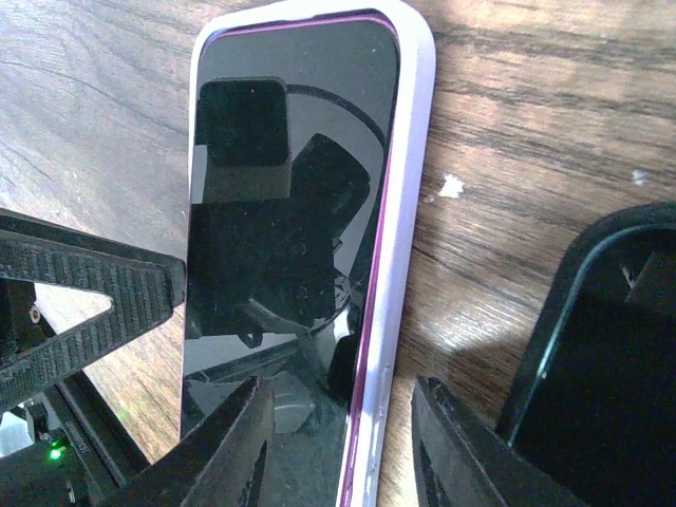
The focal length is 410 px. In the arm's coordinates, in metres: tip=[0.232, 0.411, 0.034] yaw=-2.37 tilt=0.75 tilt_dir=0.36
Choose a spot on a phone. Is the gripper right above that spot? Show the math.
Phone: pixel (311, 92)
Spot straight below the gripper: (359, 392)
Error right in the picture ~ -0.015 m
Error up in the picture ~ 0.072 m
Picture right, in the arm's axes = (cos(yaw), sin(yaw)) = (cos(-2.37), sin(-2.37)) = (-0.717, -0.697)
Picture up, in the arm's axes = (-sin(yaw), cos(yaw)) = (0.697, -0.717)
Move = error right * picture right + error up * picture up = -0.015 * (-0.717, -0.697) + 0.072 * (0.697, -0.717) = (0.061, -0.041) m
Target = tip + move = (0.232, 0.411) + (0.061, -0.041) = (0.293, 0.370) m
Length of the move = sqrt(0.061**2 + (-0.041)**2) = 0.073 m
Lined up (within 0.02 m)? 0.073 >= 0.02, so no
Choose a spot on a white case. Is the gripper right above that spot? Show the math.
White case: pixel (357, 490)
Spot straight below the gripper: (359, 392)
Error right in the picture ~ -0.002 m
Error up in the picture ~ -0.030 m
Picture right, in the arm's axes = (cos(yaw), sin(yaw)) = (cos(-2.37), sin(-2.37)) = (-0.717, -0.697)
Picture up, in the arm's axes = (-sin(yaw), cos(yaw)) = (0.697, -0.717)
Move = error right * picture right + error up * picture up = -0.002 * (-0.717, -0.697) + (-0.030) * (0.697, -0.717) = (-0.019, 0.023) m
Target = tip + move = (0.232, 0.411) + (-0.019, 0.023) = (0.213, 0.434) m
Length of the move = sqrt((-0.019)**2 + 0.023**2) = 0.030 m
Lined up (within 0.02 m)? 0.030 >= 0.02, so no
